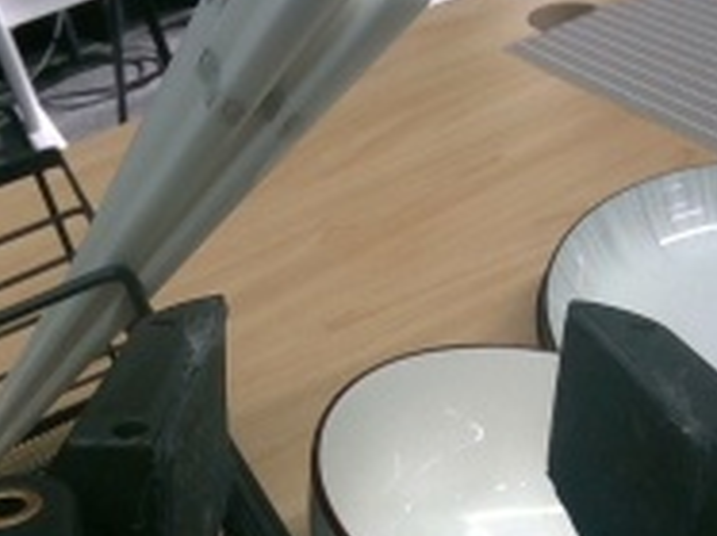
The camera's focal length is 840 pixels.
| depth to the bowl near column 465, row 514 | 9 in |
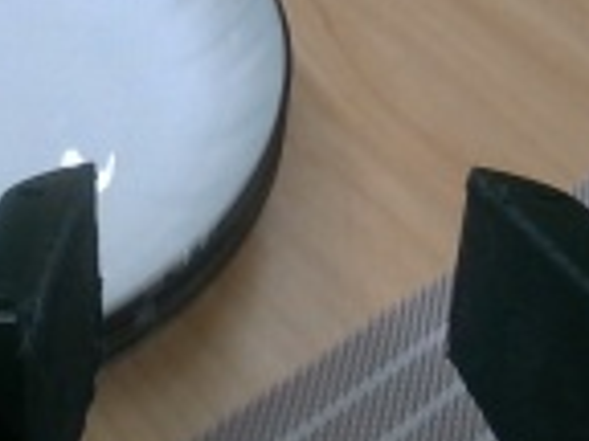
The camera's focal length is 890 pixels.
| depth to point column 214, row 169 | 8 in |
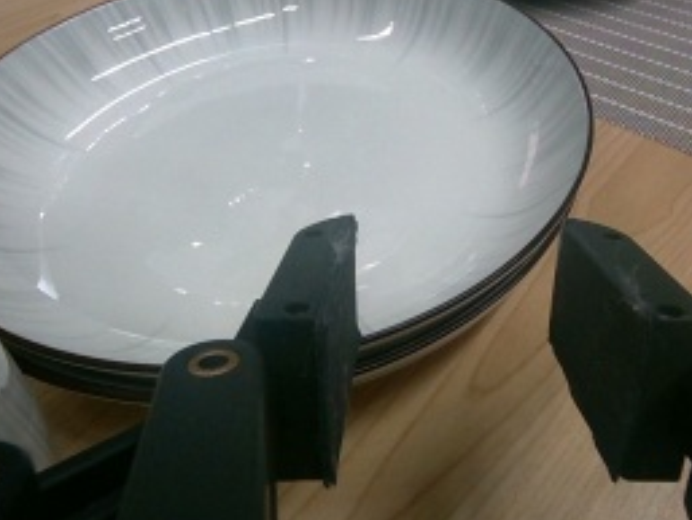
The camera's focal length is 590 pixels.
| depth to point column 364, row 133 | 8 in |
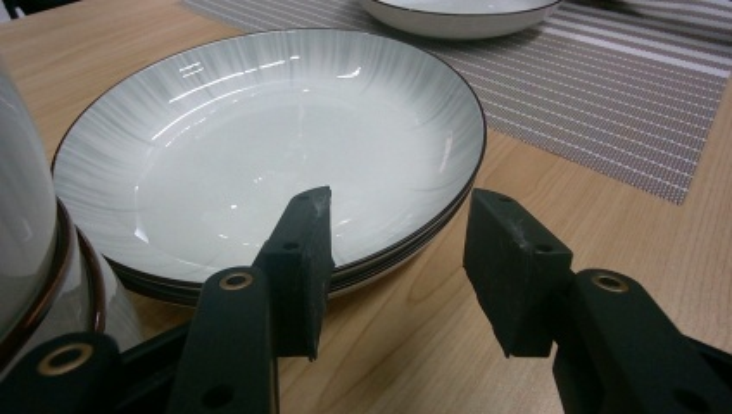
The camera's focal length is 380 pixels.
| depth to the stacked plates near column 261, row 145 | 8 in |
